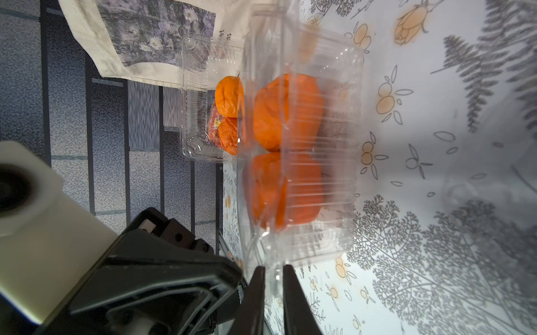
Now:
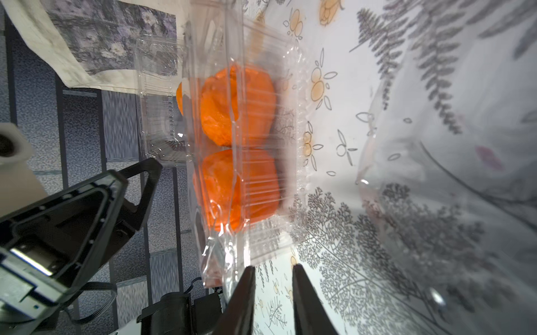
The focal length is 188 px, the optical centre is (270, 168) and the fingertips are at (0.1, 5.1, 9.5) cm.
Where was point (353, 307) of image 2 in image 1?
[414, 308]
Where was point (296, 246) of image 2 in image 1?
[344, 247]
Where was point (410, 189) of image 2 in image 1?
[496, 207]
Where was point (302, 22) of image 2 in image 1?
[370, 37]
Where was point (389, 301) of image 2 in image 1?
[460, 305]
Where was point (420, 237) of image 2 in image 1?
[503, 251]
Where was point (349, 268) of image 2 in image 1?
[411, 272]
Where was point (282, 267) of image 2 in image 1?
[323, 265]
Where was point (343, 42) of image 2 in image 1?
[423, 63]
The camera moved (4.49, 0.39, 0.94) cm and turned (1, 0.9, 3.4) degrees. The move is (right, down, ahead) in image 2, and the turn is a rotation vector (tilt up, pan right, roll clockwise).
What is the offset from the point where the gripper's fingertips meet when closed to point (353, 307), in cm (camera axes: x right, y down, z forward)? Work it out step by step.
Match in image 1: (414, 308)
Lens distortion: small
Without the rotation = (414, 308) rotated by (-1, -0.9, -3.4) degrees = (419, 303)
Shift in x = 419 − 353 = 66 px
Pixels from centre = 419 − 270 = 149 px
Depth = (focal length × move right − pixels from centre × move ahead) ÷ shift = (188 × 4.49 − 149 × 0.94) ÷ 66 = (844.12 − 140.06) ÷ 66 = 704.06 ÷ 66 = 10.7 cm
Right of the camera ≈ 4.7 cm
Down from the camera ≈ 7.4 cm
Offset = (right, down, depth) − fingertips = (4.7, 7.4, 10.7) − (0.1, 5.1, 9.5) = (4.6, 2.3, 1.2) cm
Would closing now pinch that exact spot? no
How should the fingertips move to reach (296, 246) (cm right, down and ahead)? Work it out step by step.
Match in image 1: (344, 247)
Lens distortion: small
Without the rotation = (344, 247) rotated by (-1, -0.9, -3.4) degrees = (346, 246)
Shift in x = 346 − 296 = 50 px
Pixels from centre = 346 − 270 = 76 px
Depth = (focal length × move right − pixels from centre × move ahead) ÷ shift = (188 × 4.49 − 76 × 0.94) ÷ 50 = (844.12 − 71.44) ÷ 50 = 772.68 ÷ 50 = 15.5 cm
Right of the camera ≈ 2.1 cm
Down from the camera ≈ 5.9 cm
Offset = (right, down, depth) − fingertips = (2.1, 5.9, 15.5) − (0.1, 5.1, 9.5) = (2.0, 0.8, 6.0) cm
Would closing now pinch that exact spot? no
